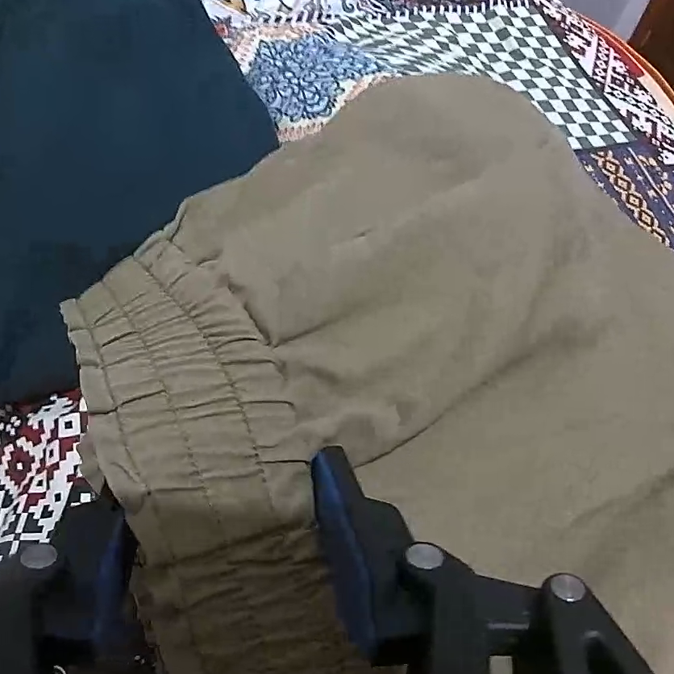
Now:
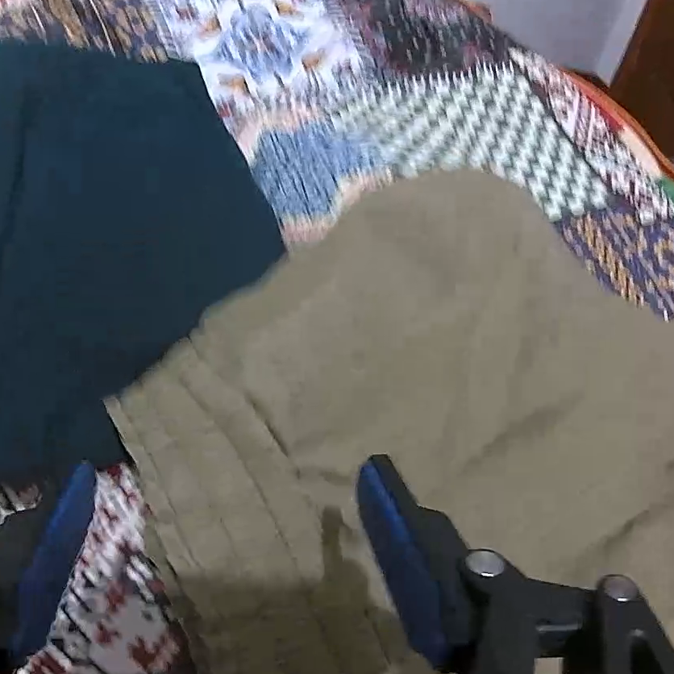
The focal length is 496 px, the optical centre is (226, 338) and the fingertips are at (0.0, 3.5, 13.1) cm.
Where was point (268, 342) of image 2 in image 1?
[252, 229]
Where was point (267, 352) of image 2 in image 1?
[250, 240]
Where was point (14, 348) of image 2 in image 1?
out of view
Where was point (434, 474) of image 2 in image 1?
[445, 390]
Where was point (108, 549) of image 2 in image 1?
[59, 483]
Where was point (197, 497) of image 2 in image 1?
[157, 406]
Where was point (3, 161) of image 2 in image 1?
out of view
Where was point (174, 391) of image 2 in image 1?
[141, 284]
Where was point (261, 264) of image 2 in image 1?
[251, 161]
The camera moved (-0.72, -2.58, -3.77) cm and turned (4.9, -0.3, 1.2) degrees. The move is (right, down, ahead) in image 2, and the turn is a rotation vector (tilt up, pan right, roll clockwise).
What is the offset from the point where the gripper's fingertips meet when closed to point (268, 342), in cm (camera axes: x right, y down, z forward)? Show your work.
Same point in image 1: (252, 229)
Lens distortion: small
Without the rotation = (252, 229) rotated by (-4.9, 0.3, -1.2) degrees = (252, 272)
Parallax in y = 272 - 342 = -70 px
Pixels from centre = 272 - 338 = -66 px
Depth = (focal length * move down - pixels from centre * move ahead) / parallax = (496 * (-2.58) - (-66) * (-3.77)) / (-70) = (-1279.68 - 248.82) / (-70) = -1528.5 / (-70) = 21.8 cm
Right of the camera = (x - centre x) * depth / focal length = (268 - 226) * 21.8 / 496 = 1.8 cm
Down from the camera = (y - centre y) * depth / focal length = (342 - 338) * 21.8 / 496 = 0.2 cm
From the fingertips = (right, down, depth) - fingertips = (1.8, 0.2, 21.8) - (0.0, 3.5, 13.1) = (1.8, -3.3, 8.7) cm
If I closed now, would that point be between the fingertips? no
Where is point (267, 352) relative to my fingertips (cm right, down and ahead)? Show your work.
Same point in image 1: (250, 240)
Lens distortion: small
Without the rotation = (250, 240) rotated by (-4.9, 0.3, -1.2) degrees = (251, 283)
Parallax in y = 283 - 352 = -69 px
Pixels from centre = 283 - 338 = -55 px
Depth = (focal length * move down - pixels from centre * move ahead) / parallax = (496 * (-2.58) - (-55) * (-3.77)) / (-69) = (-1279.68 - 207.35) / (-69) = -1487.03 / (-69) = 21.6 cm
Right of the camera = (x - centre x) * depth / focal length = (267 - 226) * 21.6 / 496 = 1.8 cm
Down from the camera = (y - centre y) * depth / focal length = (352 - 338) * 21.6 / 496 = 0.6 cm
From the fingertips = (right, down, depth) - fingertips = (1.8, 0.6, 21.6) - (0.0, 3.5, 13.1) = (1.8, -2.9, 8.5) cm
If I closed now, would that point be between the fingertips? no
